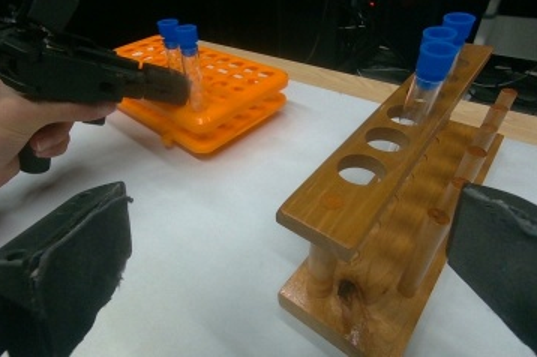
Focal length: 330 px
How wide do my fingers need to spread to hold the blue cap at <437, 54>? Answer in millimetres.
15

Guess how far the orange rack is from the lens. Answer in millimetres.
324

